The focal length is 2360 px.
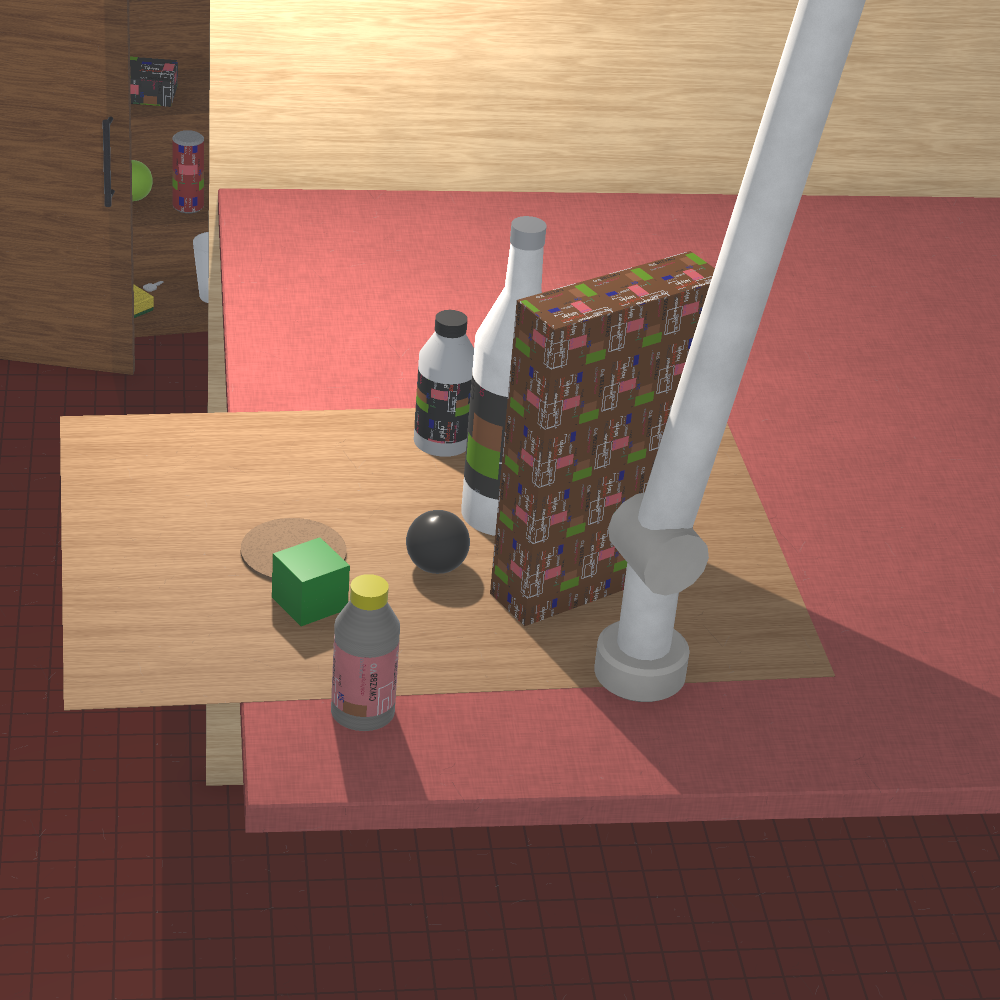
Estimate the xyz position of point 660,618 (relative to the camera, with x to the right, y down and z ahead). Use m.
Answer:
(0.132, 0.097, 1.940)

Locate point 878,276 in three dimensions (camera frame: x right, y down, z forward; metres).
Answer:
(0.418, -0.247, 2.609)

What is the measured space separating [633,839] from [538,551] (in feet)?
4.025

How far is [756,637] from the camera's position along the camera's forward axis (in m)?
2.057

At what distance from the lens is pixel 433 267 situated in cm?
255.1

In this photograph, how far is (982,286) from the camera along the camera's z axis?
260.8cm

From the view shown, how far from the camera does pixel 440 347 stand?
2196 millimetres

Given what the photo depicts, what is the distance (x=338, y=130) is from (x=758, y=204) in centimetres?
98.3

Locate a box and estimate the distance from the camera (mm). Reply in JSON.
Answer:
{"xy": [586, 426], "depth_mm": 1955}

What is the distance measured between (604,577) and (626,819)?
0.263 m

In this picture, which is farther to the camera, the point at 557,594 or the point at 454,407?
the point at 454,407

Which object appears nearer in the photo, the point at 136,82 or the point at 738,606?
the point at 738,606

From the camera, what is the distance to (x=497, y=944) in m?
2.973

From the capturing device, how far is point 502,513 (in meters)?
2.022

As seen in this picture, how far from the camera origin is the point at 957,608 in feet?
6.938

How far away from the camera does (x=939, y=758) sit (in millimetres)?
1943

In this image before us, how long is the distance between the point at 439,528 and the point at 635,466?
0.183 m
